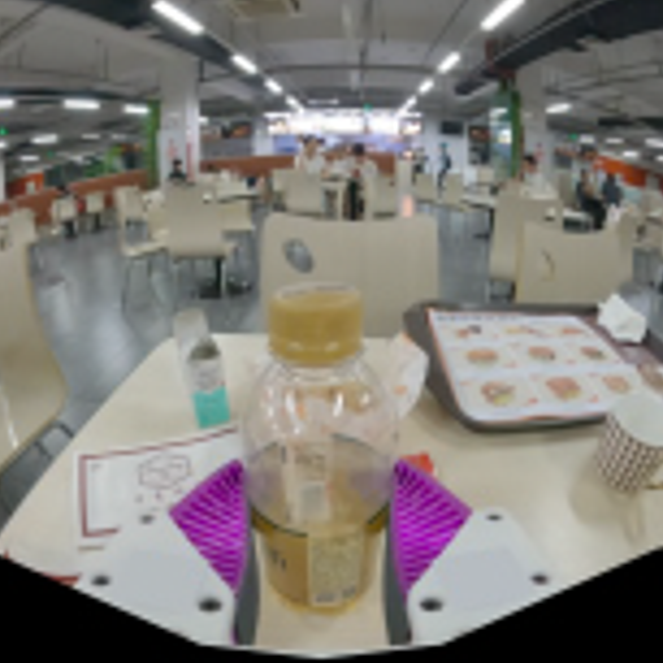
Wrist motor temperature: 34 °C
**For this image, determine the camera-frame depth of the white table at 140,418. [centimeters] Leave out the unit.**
34.0

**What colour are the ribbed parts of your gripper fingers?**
Purple

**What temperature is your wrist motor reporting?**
My wrist motor is reporting 34 °C.

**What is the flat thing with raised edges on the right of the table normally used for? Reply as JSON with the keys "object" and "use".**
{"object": "tray", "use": "carrying food and drinks"}

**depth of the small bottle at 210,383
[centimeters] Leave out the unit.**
32.2

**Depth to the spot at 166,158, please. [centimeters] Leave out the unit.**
595.6

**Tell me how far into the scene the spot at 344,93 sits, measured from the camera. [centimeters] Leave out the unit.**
667.3

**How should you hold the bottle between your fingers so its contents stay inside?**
Keep it upright, grip gently

